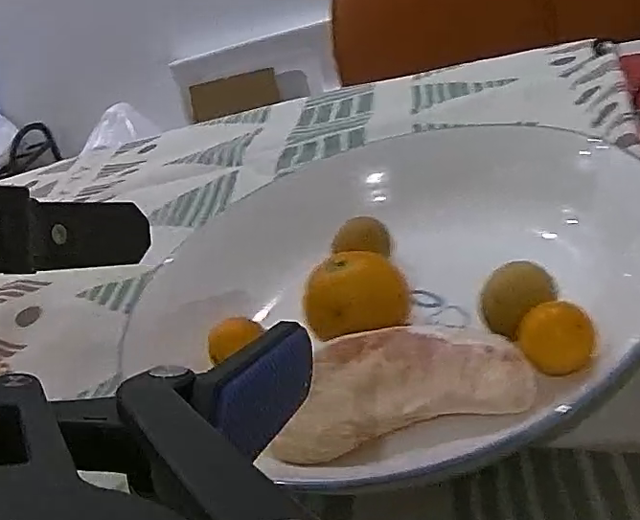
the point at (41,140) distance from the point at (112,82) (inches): 11.8
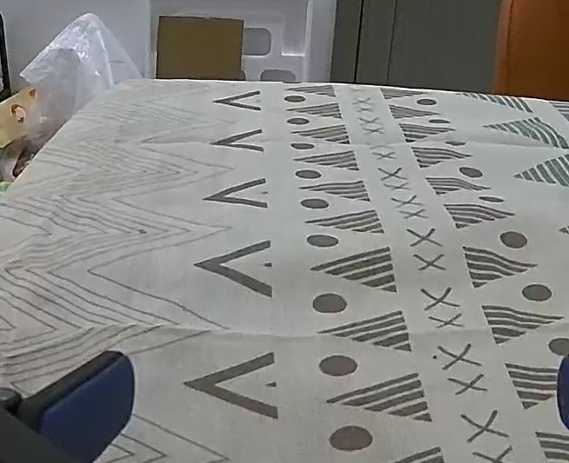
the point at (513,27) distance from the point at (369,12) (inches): 41.5
